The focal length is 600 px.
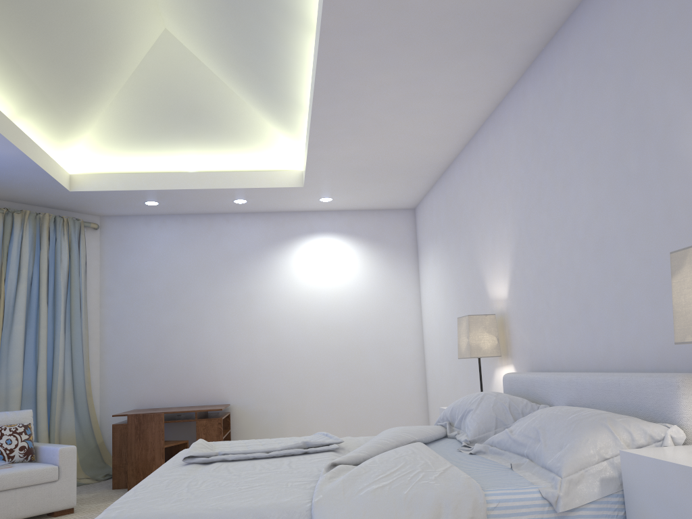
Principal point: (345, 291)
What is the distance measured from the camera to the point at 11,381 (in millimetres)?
5025

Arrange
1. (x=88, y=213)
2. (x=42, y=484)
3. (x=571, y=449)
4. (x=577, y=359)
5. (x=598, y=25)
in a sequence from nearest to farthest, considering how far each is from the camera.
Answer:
(x=571, y=449) → (x=598, y=25) → (x=577, y=359) → (x=42, y=484) → (x=88, y=213)

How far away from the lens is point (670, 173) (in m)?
2.17

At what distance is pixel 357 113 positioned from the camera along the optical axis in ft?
12.6

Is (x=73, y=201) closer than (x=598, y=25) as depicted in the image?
No

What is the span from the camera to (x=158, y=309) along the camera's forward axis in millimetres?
5864

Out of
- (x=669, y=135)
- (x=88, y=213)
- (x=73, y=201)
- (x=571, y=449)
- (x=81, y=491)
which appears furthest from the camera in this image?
(x=88, y=213)

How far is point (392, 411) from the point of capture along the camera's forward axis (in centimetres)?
596

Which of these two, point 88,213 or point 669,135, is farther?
point 88,213

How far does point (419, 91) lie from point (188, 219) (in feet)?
10.5

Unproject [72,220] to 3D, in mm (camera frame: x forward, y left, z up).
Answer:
(5589, 2553, 663)

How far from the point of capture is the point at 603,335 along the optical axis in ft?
8.74

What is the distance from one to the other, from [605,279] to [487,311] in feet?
5.09

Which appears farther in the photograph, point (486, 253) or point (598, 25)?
point (486, 253)

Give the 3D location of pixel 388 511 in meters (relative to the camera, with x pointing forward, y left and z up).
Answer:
(1.71, -0.12, -0.63)

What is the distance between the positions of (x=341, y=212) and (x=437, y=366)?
6.11 feet

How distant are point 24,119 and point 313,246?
279 centimetres

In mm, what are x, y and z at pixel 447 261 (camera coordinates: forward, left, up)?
(5105, -868, 254)

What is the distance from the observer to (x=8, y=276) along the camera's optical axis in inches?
203

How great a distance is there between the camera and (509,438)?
2.37m

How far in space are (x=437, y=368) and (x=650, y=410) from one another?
3534 millimetres

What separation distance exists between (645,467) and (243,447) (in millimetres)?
1718

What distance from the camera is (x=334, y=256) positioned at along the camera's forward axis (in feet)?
20.0
